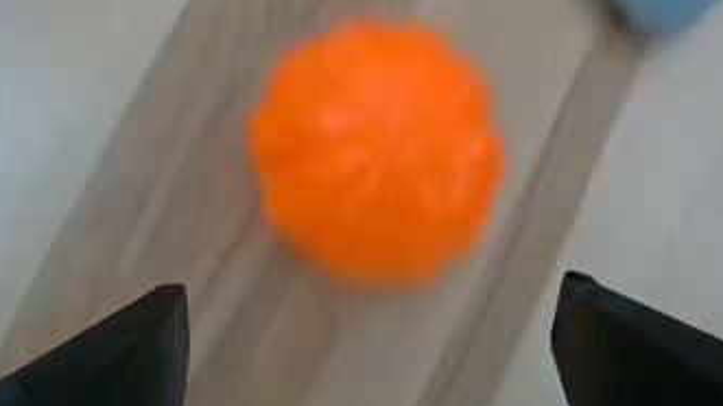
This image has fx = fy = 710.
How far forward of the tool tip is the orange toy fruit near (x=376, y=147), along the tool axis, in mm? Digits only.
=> 27
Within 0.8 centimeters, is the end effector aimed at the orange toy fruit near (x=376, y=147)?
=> No
